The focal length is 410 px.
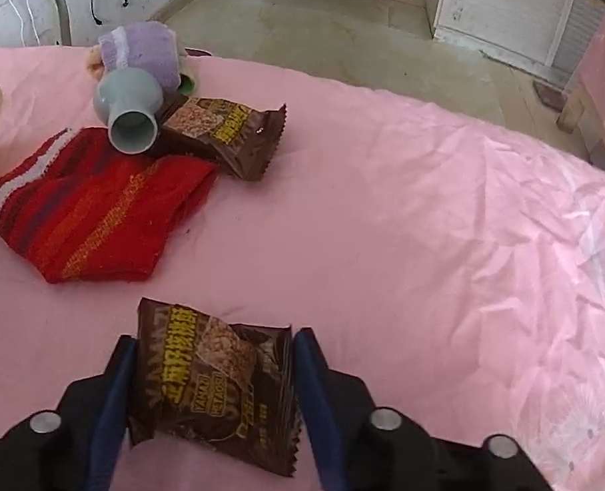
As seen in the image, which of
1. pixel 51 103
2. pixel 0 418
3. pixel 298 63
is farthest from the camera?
pixel 298 63

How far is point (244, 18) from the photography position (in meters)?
1.978

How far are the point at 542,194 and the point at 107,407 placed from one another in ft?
0.674

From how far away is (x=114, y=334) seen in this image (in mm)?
120

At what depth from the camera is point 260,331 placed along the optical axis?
0.409 ft

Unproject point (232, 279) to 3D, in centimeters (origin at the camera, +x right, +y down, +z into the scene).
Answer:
(-2.4, 1.2, 13.9)

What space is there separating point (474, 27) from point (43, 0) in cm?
218.3

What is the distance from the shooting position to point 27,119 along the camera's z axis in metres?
0.181

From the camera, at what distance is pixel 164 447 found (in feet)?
0.330

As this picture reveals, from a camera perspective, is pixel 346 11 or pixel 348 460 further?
pixel 346 11

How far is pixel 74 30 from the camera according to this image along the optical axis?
1.236 metres

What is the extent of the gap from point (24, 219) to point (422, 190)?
160 millimetres

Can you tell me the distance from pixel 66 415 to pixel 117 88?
14.1 centimetres

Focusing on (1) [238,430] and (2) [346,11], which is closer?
(1) [238,430]

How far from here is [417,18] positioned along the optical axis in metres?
2.274

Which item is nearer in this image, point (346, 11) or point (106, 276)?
point (106, 276)

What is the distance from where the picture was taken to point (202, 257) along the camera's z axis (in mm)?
143

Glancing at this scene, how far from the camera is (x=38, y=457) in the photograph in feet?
0.183

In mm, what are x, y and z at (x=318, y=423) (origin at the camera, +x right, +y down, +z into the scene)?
(5, 40, 86)

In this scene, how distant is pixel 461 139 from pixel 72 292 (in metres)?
0.193

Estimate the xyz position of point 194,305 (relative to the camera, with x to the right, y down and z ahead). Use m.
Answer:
(-0.035, 0.020, 0.131)

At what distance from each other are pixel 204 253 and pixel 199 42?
6.370 feet

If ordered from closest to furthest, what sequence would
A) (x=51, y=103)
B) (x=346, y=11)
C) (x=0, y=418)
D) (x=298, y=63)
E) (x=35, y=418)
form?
1. (x=35, y=418)
2. (x=0, y=418)
3. (x=51, y=103)
4. (x=298, y=63)
5. (x=346, y=11)
